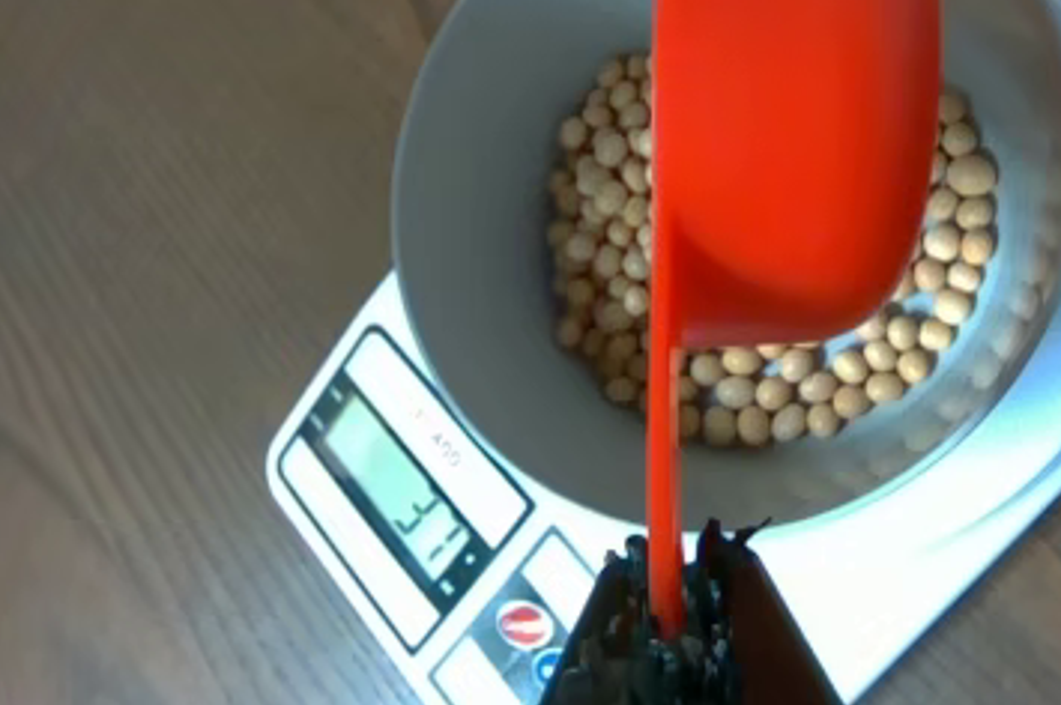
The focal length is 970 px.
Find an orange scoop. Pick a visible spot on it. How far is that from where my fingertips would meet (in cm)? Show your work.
Where the fingertips would meet: at (652, 643), depth ≈ 9.5 cm
Orange scoop: at (799, 40), depth ≈ 9.7 cm
Forward = object depth - fingertip depth = 9.7 - 9.5 = 0.2 cm
Right of the fingertips ≈ 1.5 cm
Down from the fingertips ≈ -6.0 cm
Straight-line distance = sqrt(forward^2 + right^2 + down^2) = sqrt(0.2^2 + 1.5^2 + (-6.0)^2) = 6.2 cm
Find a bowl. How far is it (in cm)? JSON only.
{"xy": [554, 4], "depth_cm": 19.2}
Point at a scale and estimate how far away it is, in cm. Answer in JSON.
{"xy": [455, 548], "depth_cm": 24.2}
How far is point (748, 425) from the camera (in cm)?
18.9
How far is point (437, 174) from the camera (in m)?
0.19
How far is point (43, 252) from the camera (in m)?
0.34
